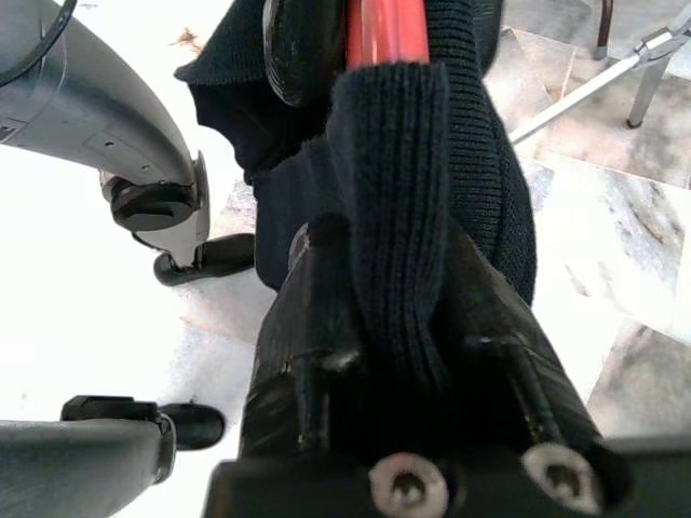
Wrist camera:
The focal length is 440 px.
How far away from the viewer does the spot at x=138, y=469 sit? Answer: 35.9 centimetres
How far from the camera would you say the spot at x=190, y=437 is? Answer: 65.8 centimetres
Now determine: the spot at x=75, y=298 or the spot at x=170, y=428, which is farther from the camera? Answer: the spot at x=75, y=298
Is the spot at x=597, y=60 further away from the camera than the spot at x=212, y=485? Reply YES or NO. Answer: YES
Is the separation between the spot at x=108, y=370 and the camera under 30 centimetres? Reply YES or NO. Answer: NO
